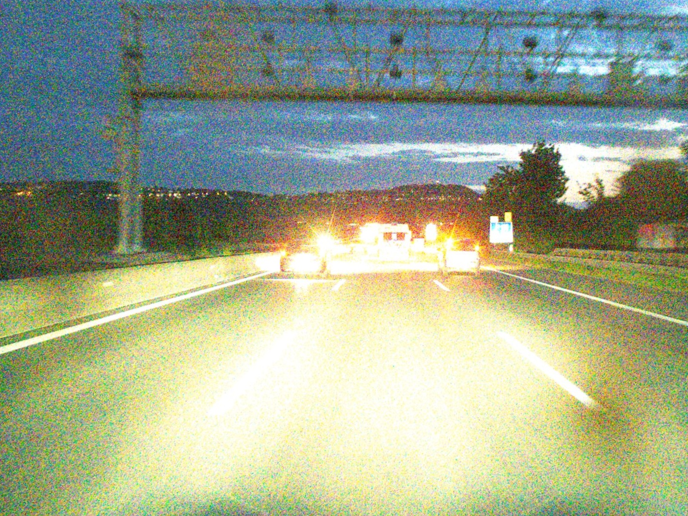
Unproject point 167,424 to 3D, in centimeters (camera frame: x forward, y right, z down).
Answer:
(684, -145, 130)

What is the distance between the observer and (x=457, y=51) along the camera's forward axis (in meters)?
22.2

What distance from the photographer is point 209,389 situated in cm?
850

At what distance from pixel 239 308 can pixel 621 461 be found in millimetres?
12975

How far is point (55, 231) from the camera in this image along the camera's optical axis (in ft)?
250

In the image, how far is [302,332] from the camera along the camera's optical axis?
44.6ft

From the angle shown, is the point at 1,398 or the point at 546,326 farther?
the point at 546,326

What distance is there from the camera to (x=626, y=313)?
18.0m

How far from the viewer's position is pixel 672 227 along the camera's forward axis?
37209 mm

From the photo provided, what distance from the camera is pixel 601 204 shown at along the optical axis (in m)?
58.9

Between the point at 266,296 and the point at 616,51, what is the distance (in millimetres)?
11562

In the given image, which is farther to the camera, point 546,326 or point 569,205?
point 569,205

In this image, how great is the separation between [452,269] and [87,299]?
21.6 meters

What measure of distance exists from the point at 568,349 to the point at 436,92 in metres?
11.9

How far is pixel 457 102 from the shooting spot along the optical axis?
77.3 feet

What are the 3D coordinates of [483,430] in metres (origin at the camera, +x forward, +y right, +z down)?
(6.60, 1.13, 1.33)

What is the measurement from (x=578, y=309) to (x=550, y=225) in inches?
2285

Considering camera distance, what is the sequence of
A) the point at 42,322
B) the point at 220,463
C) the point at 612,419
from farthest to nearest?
the point at 42,322
the point at 612,419
the point at 220,463

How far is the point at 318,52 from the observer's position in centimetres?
2271

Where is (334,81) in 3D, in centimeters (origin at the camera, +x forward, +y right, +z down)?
(2366, -27, -488)

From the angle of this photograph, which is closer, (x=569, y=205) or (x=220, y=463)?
(x=220, y=463)

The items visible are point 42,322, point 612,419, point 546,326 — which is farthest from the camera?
point 546,326

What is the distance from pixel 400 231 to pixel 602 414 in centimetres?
4344
